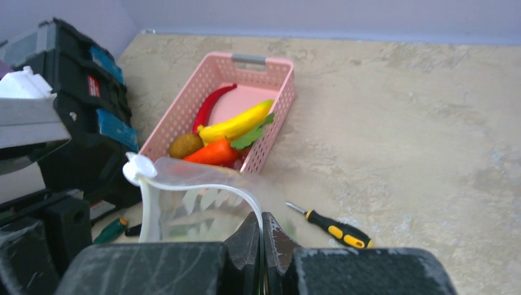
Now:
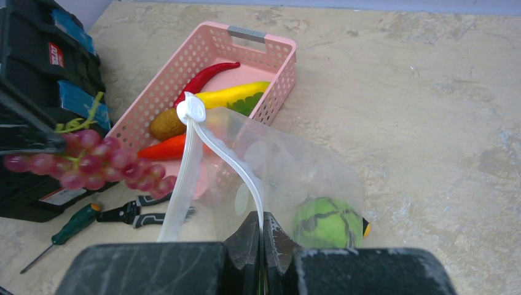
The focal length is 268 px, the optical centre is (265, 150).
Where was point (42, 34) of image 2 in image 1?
[82, 69]
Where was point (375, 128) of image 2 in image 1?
[377, 150]
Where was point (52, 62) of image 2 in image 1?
[91, 93]
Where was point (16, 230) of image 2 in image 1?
hidden
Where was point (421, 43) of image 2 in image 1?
[418, 71]
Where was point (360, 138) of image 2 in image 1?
[364, 159]
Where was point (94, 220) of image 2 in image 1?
[122, 234]
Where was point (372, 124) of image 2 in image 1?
[374, 146]
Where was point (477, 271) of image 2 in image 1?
[473, 282]
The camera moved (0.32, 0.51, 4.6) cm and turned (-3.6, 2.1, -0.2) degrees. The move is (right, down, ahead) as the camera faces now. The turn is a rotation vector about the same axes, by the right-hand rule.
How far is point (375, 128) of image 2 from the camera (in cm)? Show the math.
In image 1: (377, 150)
Lens distortion: small
With the camera's turn undone = (377, 150) rotated by (3.6, -2.1, 0.2) degrees = (366, 134)
Disparity in x = 366 - 375 = -9 px, too small to triangulate
Estimated depth ≈ 42.6 cm
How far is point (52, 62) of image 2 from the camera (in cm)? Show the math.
In image 1: (91, 93)
Lens distortion: small
With the camera's turn undone = (91, 93) rotated by (3.6, -2.1, 0.2) degrees = (74, 73)
Disparity in x = 74 - 52 = 22 px
Pixels from centre = 74 - 265 = -191 px
Depth = (focal length * move right - pixels from centre * move ahead) / disparity = (268 * 0.32 - (-191) * 4.6) / 22 = (85.76 - (-878.6)) / 22 = 964.36 / 22 = 43.8 cm
